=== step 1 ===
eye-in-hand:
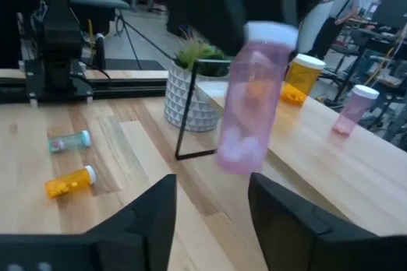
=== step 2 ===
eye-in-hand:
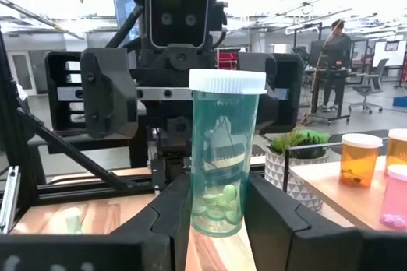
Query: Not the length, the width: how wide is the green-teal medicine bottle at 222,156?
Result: 0.022 metres.
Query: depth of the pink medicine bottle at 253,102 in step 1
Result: 0.107 metres.
